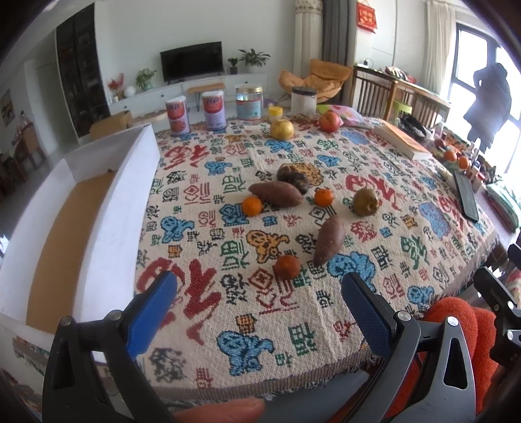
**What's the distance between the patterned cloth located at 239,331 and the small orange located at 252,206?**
18.3 centimetres

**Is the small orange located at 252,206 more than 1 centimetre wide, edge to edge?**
yes

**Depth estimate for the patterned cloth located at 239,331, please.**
20.1 centimetres

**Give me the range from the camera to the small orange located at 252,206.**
31.1 centimetres

